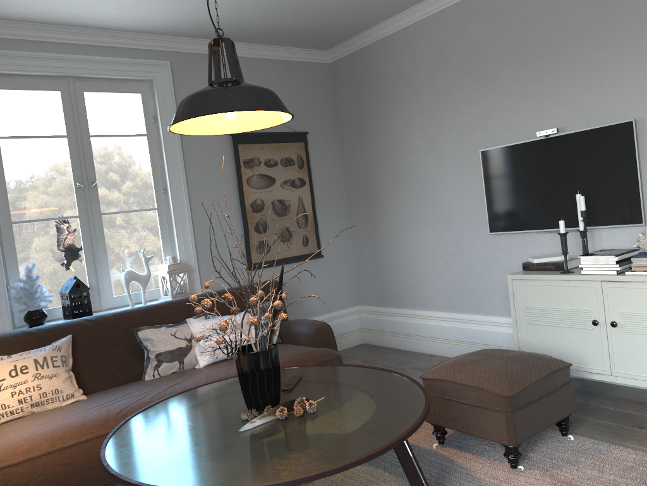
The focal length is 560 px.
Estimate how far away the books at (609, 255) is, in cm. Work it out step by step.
Opposite edges: (579, 255), (636, 253)
Actual size ≈ 31.2 cm
Size in pixels = √((636 - 579)² + (255 - 253)²) = 57 px
Distance from the camera = focal length · actual size / size in pixels = 560 · 31.2 / 57 = 306.5 cm
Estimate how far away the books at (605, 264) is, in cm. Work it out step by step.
Opposite edges: (579, 266), (631, 262)
Actual size ≈ 28.8 cm
Size in pixels = √((631 - 579)² + (266 - 262)²) = 52 px
Distance from the camera = focal length · actual size / size in pixels = 560 · 28.8 / 52 = 310.2 cm
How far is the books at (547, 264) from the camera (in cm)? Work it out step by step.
Opposite edges: (522, 268), (580, 262)
Actual size ≈ 35.6 cm
Size in pixels = √((580 - 522)² + (268 - 262)²) = 58 px
Distance from the camera = focal length · actual size / size in pixels = 560 · 35.6 / 58 = 343.7 cm
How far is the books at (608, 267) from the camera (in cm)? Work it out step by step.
Opposite edges: (580, 267), (631, 265)
Actual size ≈ 28.2 cm
Size in pixels = √((631 - 580)² + (267 - 265)²) = 51 px
Distance from the camera = focal length · actual size / size in pixels = 560 · 28.2 / 51 = 309.6 cm
